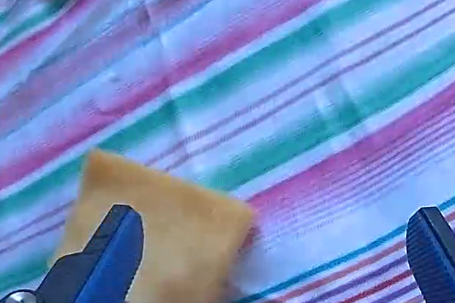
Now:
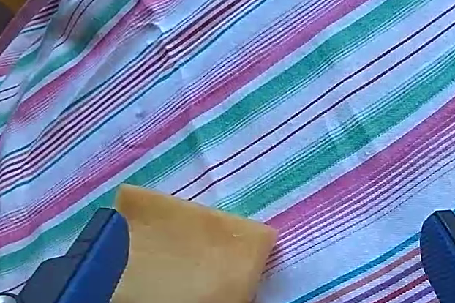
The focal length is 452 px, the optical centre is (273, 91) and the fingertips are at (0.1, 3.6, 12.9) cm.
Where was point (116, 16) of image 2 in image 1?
out of view
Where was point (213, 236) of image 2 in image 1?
[188, 212]
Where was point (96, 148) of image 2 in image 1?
[65, 112]
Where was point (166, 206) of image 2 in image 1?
[140, 177]
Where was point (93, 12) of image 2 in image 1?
out of view
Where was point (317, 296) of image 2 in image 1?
[297, 284]
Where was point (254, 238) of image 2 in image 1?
[232, 217]
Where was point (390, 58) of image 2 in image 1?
[388, 37]
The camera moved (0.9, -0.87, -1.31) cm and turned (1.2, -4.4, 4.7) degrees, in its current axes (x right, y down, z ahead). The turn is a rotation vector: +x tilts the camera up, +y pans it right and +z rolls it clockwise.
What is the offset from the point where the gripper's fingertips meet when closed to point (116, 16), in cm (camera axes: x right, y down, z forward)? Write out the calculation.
Match in image 1: out of view, so can't triangulate
Depth by eye ≈ 30.3 cm
Right of the camera ≈ -11.1 cm
Down from the camera ≈ -5.3 cm
Offset = (right, down, depth) - fingertips = (-11.1, -5.3, 30.3) - (0.1, 3.6, 12.9) = (-11.2, -8.9, 17.4) cm
If I closed now, would that point be between the fingertips? no
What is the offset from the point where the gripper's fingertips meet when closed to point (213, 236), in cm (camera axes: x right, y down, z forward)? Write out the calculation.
Match in image 1: (188, 212)
Lens distortion: small
With the camera's turn undone = (188, 212) rotated by (-1.2, 4.4, -4.7) degrees = (234, 226)
Parallax in x = 234 - 213 = 21 px
Pixels from centre = 234 - 273 = -39 px
Depth = (focal length · move right - pixels from centre · move ahead) / parallax = (452 · 0.9 - (-39) · (-1.31)) / 21 = (406.8 - 51.09) / 21 = 355.71 / 21 = 16.9 cm
Right of the camera ≈ -2.4 cm
Down from the camera ≈ 5.7 cm
Offset = (right, down, depth) - fingertips = (-2.4, 5.7, 16.9) - (0.1, 3.6, 12.9) = (-2.5, 2.1, 4.0) cm
If I closed now, would that point be between the fingertips? no
